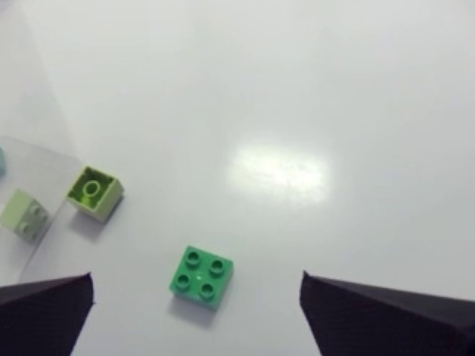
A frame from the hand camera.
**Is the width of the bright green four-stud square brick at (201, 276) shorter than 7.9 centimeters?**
yes

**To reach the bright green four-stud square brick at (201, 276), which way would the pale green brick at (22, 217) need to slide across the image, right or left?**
right

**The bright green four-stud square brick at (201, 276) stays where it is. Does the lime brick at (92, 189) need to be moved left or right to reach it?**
right

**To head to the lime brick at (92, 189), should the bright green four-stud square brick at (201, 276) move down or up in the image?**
up

